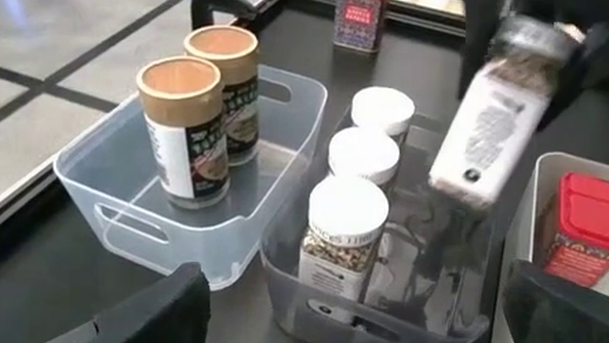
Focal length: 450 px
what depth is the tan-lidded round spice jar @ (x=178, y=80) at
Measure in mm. 327 mm
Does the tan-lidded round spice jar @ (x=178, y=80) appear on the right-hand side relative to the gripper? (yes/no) no
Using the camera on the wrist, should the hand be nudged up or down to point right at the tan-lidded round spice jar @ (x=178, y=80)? up
